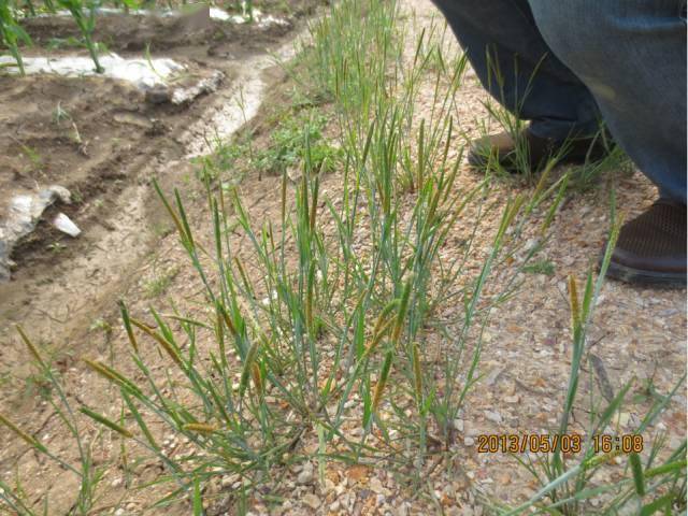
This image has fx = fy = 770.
What's the distance from my viewpoint to pixel (654, 371) (centimetres)? A rough figure will do. 99
At what distance from the camera does the second brown shoe @ (532, 152) appear (centimetres)? A rough figure will do. 138
Pixel (651, 120) is how far from the camera (centimetres)? A rough figure will do. 106
